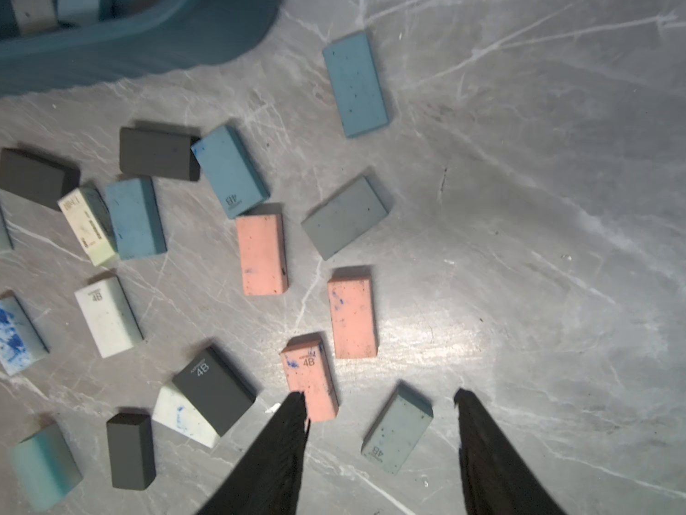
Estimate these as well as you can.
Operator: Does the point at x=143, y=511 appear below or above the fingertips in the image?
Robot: below
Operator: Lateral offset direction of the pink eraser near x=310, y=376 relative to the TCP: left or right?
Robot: left
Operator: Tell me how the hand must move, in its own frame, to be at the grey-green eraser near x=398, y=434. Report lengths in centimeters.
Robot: 0.9 cm right, 9.7 cm down, 5.4 cm forward
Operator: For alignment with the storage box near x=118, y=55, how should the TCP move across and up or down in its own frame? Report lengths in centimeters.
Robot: 11.9 cm left, 9.2 cm up
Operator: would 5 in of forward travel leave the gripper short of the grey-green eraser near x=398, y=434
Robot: no
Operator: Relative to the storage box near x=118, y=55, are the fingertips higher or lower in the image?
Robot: lower
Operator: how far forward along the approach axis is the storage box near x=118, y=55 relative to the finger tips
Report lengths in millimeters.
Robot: 93 mm
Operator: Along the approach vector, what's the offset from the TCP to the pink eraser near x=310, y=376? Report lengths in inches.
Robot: 2.7 in
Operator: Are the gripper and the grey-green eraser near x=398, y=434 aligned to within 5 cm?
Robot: no
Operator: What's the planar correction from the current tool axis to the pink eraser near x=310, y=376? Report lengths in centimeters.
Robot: 4.4 cm left, 6.7 cm down
